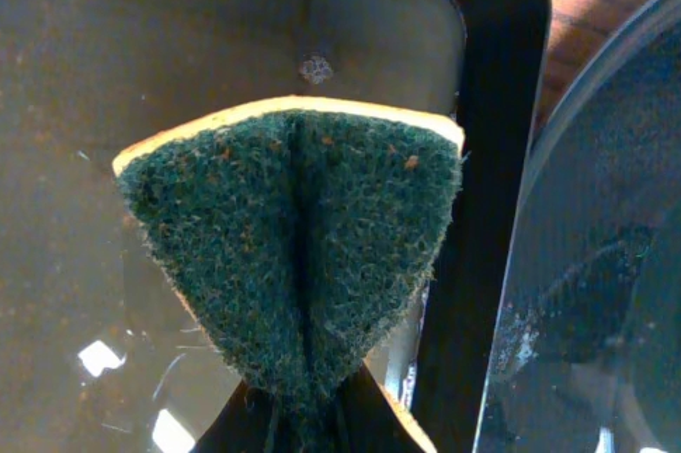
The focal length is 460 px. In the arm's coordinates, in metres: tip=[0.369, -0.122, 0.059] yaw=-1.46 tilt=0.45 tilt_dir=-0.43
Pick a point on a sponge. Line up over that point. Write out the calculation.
Sponge: at (296, 244)
Going straight down, the gripper lands at: (303, 363)
Offset right in the image ≈ -0.006 m
Offset up in the image ≈ 0.029 m
Image right, in the arm's axes = (cos(yaw), sin(yaw)) = (cos(-1.46), sin(-1.46)) = (0.111, -0.994)
Image up, in the arm's axes = (-sin(yaw), cos(yaw)) = (0.994, 0.111)
Move = offset right · image right + offset up · image up = -0.006 · (0.111, -0.994) + 0.029 · (0.994, 0.111) = (0.028, 0.009) m
New position = tip + move = (0.369, -0.122) + (0.028, 0.009) = (0.397, -0.113) m
Distance to move = √(0.028² + 0.009²) = 0.029 m
Already lined up (within 0.02 m)? 0.029 ≥ 0.02, so no
